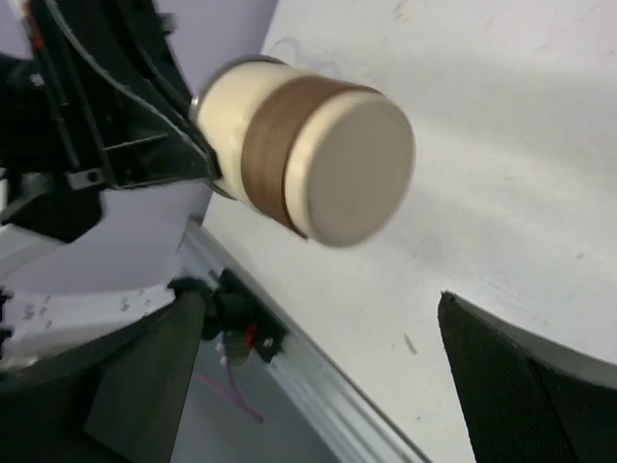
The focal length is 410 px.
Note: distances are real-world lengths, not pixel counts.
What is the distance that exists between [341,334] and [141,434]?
468mm

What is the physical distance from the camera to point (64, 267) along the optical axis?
0.79m

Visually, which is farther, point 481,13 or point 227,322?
point 227,322

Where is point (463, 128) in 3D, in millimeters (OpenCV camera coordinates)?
(176, -116, 452)

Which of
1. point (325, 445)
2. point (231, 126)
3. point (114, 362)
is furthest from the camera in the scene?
point (325, 445)

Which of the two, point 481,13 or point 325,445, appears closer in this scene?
point 481,13

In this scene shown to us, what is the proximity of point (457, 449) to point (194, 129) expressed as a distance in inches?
16.40

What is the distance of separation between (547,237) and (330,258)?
0.939ft

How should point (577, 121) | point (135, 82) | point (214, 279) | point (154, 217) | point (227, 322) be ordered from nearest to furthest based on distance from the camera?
point (135, 82) → point (577, 121) → point (227, 322) → point (214, 279) → point (154, 217)

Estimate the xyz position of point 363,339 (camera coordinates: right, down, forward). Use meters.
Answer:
(0.072, 0.140, 0.520)

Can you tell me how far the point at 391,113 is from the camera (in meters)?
0.16

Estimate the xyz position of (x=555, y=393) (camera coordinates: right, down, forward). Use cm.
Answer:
(4.4, 2.9, 6.9)

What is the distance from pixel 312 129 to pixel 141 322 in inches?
3.34

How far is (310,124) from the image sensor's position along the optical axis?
5.75 inches

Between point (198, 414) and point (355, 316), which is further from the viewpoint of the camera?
point (198, 414)

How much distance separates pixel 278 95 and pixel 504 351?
12.3 cm

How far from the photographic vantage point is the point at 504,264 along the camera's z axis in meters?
0.40

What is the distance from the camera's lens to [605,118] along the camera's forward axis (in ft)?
1.15

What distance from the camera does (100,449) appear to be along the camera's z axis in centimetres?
8.1

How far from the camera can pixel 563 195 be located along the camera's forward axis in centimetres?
37.0

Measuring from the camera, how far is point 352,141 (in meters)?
0.15

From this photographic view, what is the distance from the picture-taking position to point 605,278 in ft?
1.11

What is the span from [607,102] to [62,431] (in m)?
0.45
